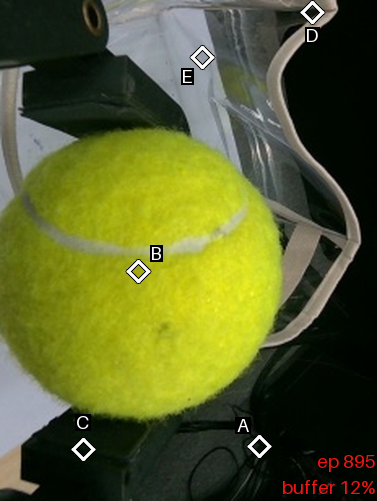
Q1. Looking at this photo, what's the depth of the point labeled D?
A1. It's roughly 21.9cm from the lens.

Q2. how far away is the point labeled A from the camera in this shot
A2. Roughly 170.2cm from the viewpoint.

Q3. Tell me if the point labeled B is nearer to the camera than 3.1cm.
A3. No

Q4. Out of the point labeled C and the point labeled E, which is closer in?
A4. The point labeled C is in front.

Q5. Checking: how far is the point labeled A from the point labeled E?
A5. About 177.1cm.

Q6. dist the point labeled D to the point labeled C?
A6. Roughly 26.4cm in a straight line.

